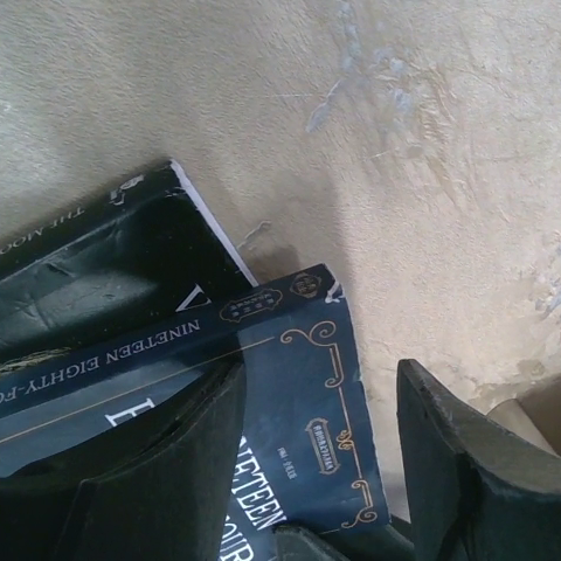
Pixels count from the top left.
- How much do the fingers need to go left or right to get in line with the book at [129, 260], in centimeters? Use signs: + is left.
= +5
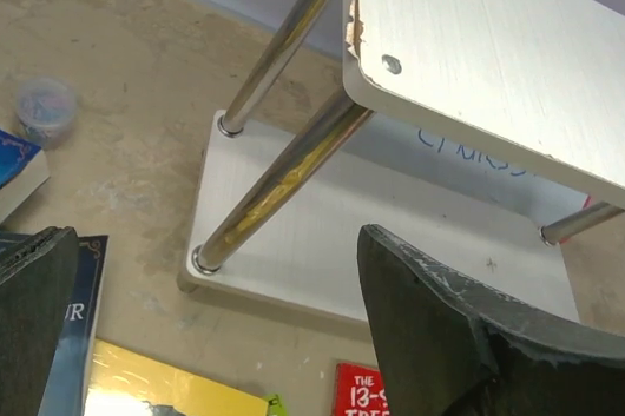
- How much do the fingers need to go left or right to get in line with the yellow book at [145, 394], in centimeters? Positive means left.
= +7
